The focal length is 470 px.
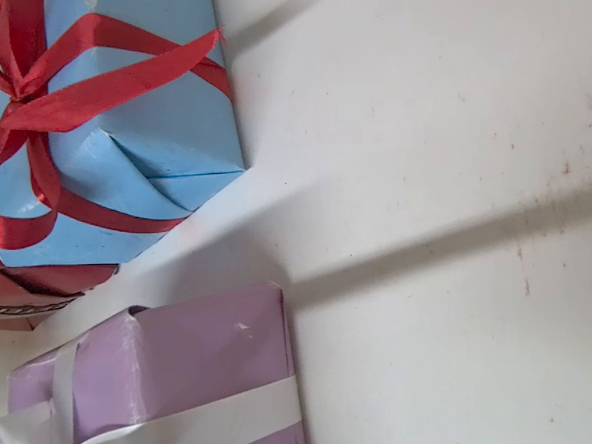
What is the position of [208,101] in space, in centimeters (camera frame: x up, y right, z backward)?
(6.4, -4.5, -29.3)

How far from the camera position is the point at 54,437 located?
0.239m

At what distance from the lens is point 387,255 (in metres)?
0.219

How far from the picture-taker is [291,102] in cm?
27.7

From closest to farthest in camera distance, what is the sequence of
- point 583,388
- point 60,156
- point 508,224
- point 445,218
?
point 583,388
point 508,224
point 445,218
point 60,156

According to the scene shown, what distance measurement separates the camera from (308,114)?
0.266 metres

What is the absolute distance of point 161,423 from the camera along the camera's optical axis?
20.0 cm

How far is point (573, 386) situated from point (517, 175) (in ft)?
0.262

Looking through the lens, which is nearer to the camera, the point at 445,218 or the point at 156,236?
the point at 445,218

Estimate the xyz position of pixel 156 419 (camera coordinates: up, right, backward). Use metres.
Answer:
(-0.072, -0.051, -0.201)

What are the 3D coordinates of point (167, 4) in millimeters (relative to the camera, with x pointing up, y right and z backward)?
(117, -69, -307)

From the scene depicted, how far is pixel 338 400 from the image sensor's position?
23.0 cm

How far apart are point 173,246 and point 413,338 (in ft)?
0.627

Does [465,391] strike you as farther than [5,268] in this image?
No

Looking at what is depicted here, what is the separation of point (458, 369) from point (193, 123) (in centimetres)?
18.7

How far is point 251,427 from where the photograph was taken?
21.9 centimetres

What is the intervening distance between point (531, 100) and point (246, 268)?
180 millimetres

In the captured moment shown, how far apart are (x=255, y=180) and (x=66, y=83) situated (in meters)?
0.101

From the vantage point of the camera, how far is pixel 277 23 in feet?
0.965

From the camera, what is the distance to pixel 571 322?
0.156m

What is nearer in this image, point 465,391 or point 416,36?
point 465,391

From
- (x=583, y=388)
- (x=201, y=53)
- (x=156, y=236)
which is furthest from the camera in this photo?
(x=156, y=236)

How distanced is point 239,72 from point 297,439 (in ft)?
0.671
